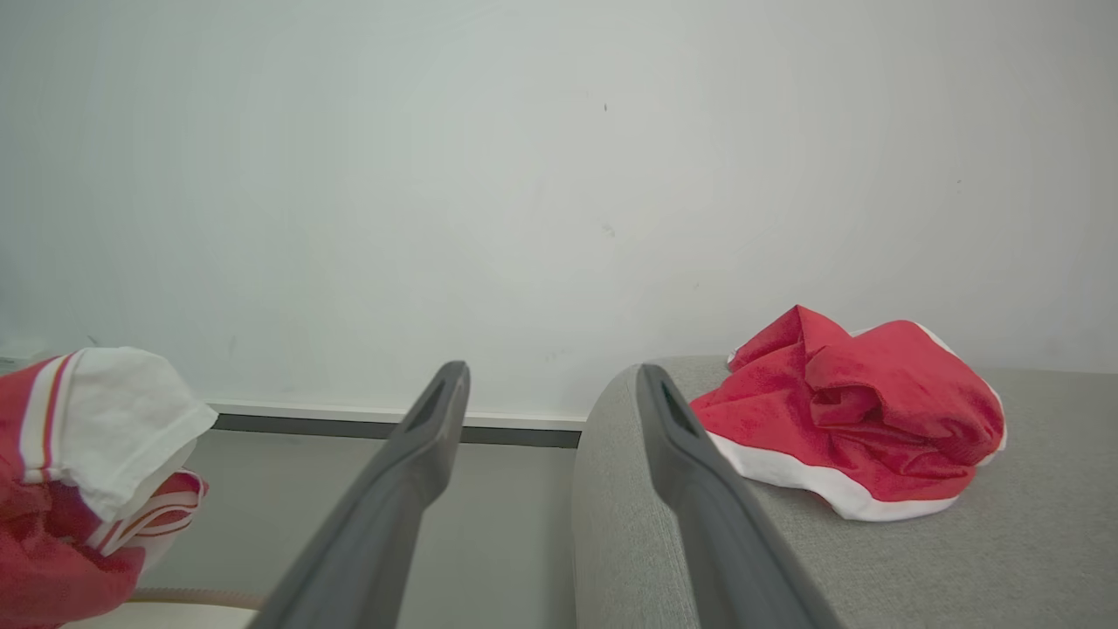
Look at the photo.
- the red garment located at (856, 418) real width: 192 millimetres.
- the red garment located at (856, 418) depth (from camera): 277 millimetres.
